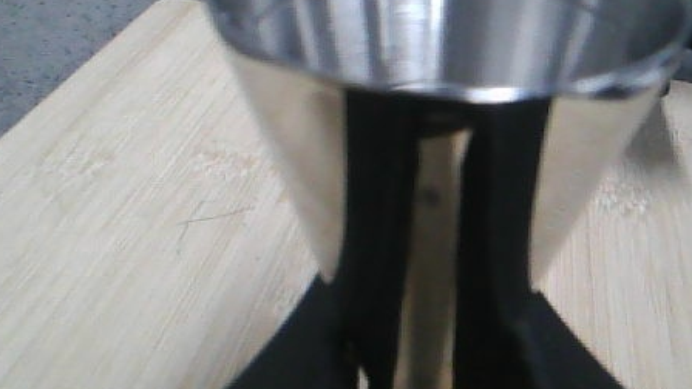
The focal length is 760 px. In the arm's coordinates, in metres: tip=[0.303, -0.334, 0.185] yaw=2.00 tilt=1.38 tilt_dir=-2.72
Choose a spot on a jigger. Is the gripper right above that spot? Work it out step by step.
Jigger: pixel (448, 65)
Spot straight below the gripper: (421, 313)
Offset right in the image ~ 0.000 m
Offset up in the image ~ -0.001 m
Image right, in the arm's axes = (cos(yaw), sin(yaw)) = (cos(2.00), sin(2.00)) = (-0.416, 0.909)
Image up, in the arm's axes = (-sin(yaw), cos(yaw)) = (-0.909, -0.416)
Move = offset right * image right + offset up * image up = 0.000 * (-0.416, 0.909) + (-0.001) * (-0.909, -0.416) = (0.001, 0.000) m
Goal = tip + move = (0.303, -0.334) + (0.001, 0.000) = (0.304, -0.334) m
Length of the move = sqrt(0.001**2 + 0.000**2) = 0.001 m
Lined up (within 0.02 m)? 0.001 < 0.02, so yes
